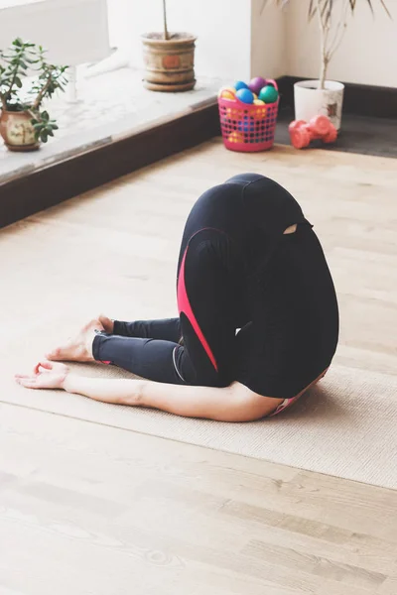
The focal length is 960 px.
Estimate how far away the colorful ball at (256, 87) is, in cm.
482.8
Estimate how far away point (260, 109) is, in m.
4.703
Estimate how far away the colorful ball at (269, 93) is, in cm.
470.7
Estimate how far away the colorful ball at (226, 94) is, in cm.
475.4
